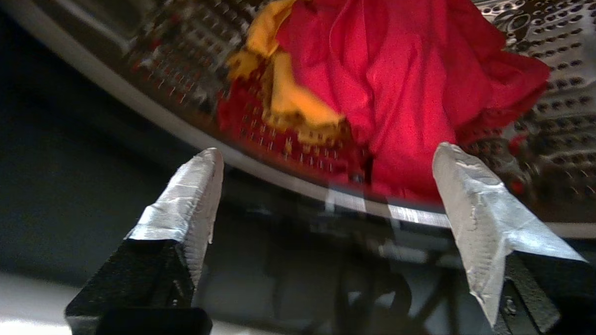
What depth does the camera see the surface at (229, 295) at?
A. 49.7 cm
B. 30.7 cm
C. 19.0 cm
C
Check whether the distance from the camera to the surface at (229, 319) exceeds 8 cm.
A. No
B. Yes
B
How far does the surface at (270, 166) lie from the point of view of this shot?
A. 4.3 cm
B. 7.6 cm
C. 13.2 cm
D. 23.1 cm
D
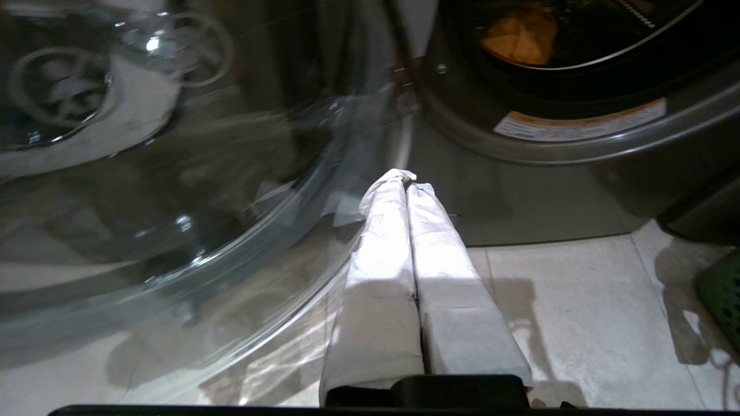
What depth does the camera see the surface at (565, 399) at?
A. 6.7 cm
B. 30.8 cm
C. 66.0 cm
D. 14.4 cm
C
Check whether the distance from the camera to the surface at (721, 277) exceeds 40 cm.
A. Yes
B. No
A
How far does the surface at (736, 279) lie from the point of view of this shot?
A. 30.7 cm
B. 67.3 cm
B
